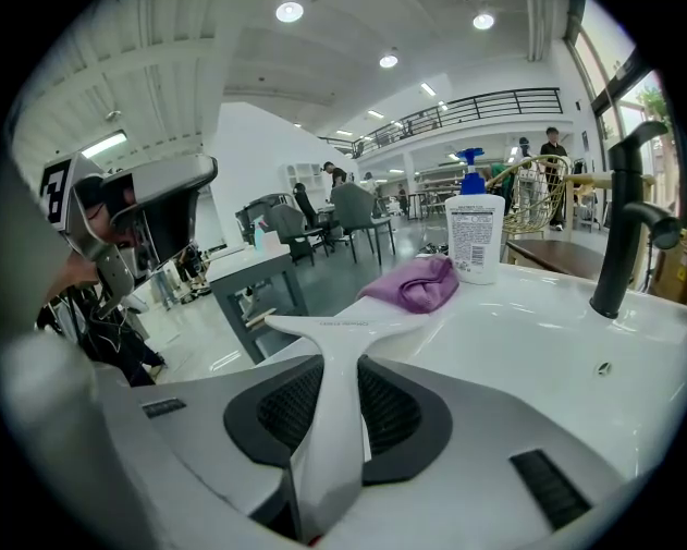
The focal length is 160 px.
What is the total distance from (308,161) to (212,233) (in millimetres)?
3251

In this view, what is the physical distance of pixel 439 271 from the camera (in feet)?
0.70

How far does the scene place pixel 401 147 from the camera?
4477mm

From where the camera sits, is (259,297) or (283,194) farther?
(283,194)

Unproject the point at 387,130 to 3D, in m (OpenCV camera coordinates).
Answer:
(1.614, -5.375, 4.784)

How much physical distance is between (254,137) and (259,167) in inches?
25.94

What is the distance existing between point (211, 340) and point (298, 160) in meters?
3.76

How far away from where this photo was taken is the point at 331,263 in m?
2.03

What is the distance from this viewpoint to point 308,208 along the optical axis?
2.27 meters

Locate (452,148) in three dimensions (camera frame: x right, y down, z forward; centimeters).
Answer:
(352.0, -407.6, 391.1)

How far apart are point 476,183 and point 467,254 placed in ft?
0.30

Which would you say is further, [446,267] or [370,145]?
[370,145]

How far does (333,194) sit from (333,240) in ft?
4.22

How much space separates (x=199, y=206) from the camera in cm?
352.3

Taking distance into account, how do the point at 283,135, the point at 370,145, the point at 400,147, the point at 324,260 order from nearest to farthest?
the point at 324,260
the point at 283,135
the point at 400,147
the point at 370,145

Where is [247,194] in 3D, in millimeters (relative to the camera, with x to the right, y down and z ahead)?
(-1682, -1409, 2465)

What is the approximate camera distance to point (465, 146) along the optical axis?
3.61m

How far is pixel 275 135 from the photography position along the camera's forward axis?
271.1 centimetres

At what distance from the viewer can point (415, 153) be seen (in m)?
4.53

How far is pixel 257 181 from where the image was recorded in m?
2.61

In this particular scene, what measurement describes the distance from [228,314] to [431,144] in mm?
6165

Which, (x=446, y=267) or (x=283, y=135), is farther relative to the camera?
(x=283, y=135)

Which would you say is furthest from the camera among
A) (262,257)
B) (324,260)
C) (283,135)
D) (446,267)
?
(283,135)
